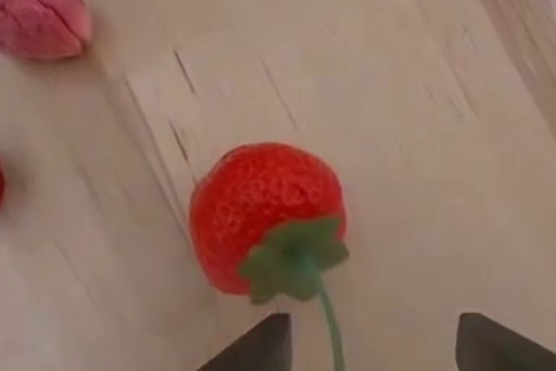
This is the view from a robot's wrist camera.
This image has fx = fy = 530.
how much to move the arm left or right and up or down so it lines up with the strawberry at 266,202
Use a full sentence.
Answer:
The alignment correction needed for the strawberry at 266,202 in the end effector's frame is 26 millimetres left and 22 millimetres up.
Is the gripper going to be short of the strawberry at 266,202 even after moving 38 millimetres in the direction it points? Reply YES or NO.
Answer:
NO
